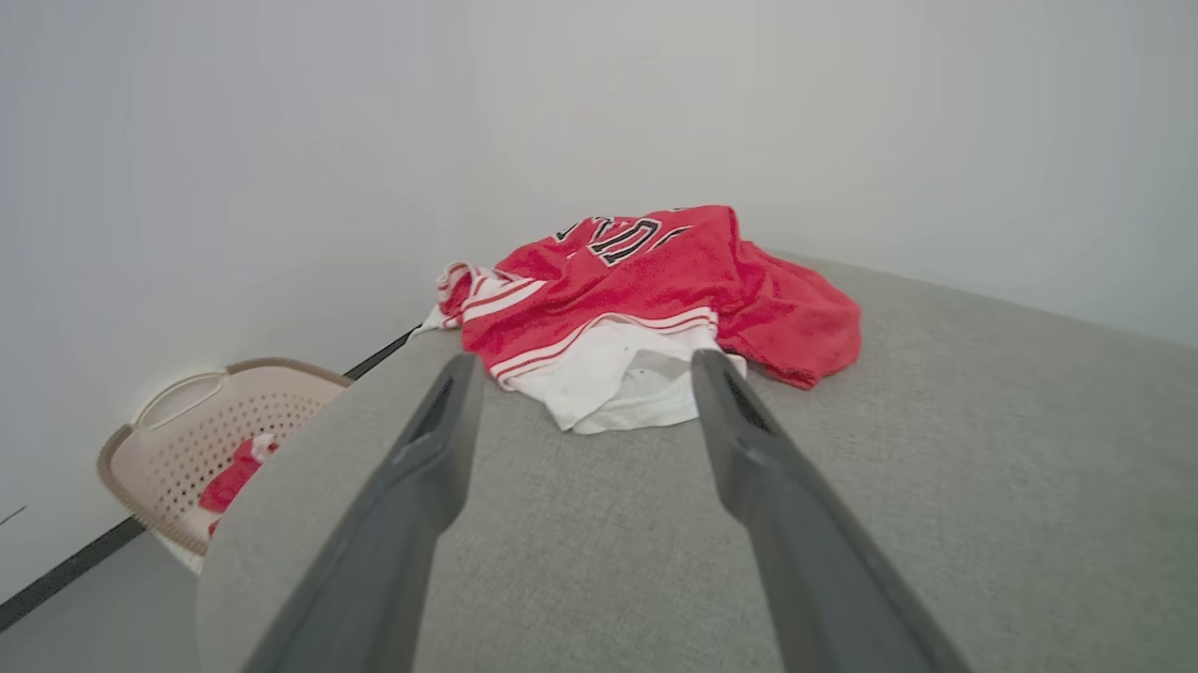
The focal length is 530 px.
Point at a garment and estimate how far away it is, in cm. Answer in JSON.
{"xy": [655, 304], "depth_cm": 40.2}
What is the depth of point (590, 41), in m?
0.755
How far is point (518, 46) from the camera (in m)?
0.811
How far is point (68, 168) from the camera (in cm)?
50.4
